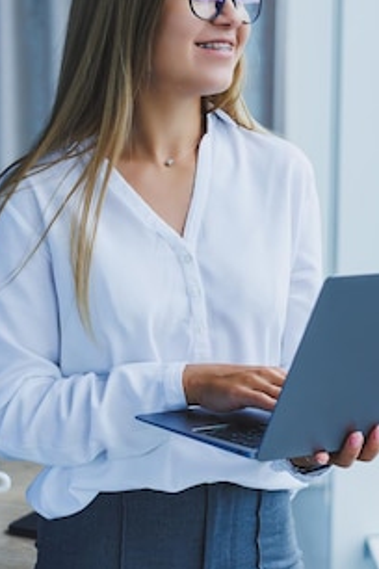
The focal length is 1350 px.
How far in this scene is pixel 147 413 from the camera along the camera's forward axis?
134cm

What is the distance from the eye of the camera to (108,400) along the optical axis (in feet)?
4.43

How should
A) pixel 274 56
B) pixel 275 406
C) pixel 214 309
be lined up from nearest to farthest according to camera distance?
pixel 275 406 → pixel 214 309 → pixel 274 56

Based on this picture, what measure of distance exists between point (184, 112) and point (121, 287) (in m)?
0.24

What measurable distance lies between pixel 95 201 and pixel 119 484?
0.29m

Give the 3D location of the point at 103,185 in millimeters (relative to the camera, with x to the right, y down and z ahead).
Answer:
(-90, -104, 1417)

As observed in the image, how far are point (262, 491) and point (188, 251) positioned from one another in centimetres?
26

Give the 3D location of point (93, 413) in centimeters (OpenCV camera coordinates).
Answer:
(-9, 13, 135)

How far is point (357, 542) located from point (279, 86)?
73.5 inches

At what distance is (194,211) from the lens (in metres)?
1.45

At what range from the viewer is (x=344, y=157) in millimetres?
3217

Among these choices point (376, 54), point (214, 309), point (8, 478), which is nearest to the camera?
point (214, 309)

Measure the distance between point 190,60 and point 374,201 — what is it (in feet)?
6.07

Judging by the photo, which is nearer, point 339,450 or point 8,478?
point 339,450

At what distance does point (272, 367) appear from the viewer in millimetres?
1344

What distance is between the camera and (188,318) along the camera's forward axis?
55.8 inches

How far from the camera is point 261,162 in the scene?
1513 millimetres

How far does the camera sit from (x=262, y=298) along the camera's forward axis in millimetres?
1445

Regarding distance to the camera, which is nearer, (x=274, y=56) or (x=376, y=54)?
(x=376, y=54)

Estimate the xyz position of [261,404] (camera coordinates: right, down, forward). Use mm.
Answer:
(68, 114, 1294)

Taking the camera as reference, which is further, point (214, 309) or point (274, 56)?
point (274, 56)

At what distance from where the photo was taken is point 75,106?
1478 millimetres

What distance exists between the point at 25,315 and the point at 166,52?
12.4 inches
